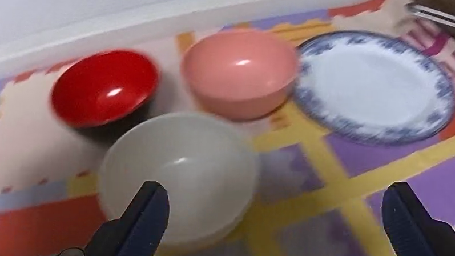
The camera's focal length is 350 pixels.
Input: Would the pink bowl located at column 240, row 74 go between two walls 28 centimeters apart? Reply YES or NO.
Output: YES
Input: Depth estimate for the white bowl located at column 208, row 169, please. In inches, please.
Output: It's 12.3 inches away.
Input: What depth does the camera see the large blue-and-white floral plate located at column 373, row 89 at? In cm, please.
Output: 43.1 centimeters, roughly.
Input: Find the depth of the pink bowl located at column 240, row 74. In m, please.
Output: Looks like 0.422 meters.
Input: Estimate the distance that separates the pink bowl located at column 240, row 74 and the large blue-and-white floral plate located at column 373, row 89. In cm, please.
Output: That's roughly 16.6 centimeters.
